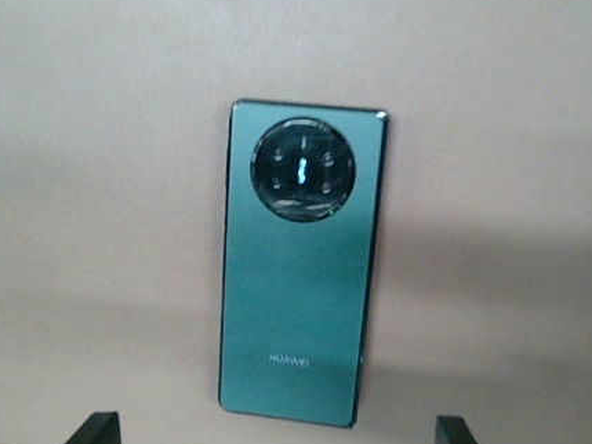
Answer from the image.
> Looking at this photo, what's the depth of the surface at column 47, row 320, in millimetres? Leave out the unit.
286
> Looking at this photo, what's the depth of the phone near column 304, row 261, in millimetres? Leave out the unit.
255
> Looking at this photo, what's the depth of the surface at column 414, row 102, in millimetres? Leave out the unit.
241
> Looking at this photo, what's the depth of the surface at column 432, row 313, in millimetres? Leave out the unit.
258
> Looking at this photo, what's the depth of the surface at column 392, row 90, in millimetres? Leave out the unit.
242
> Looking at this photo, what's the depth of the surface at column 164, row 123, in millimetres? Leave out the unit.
259
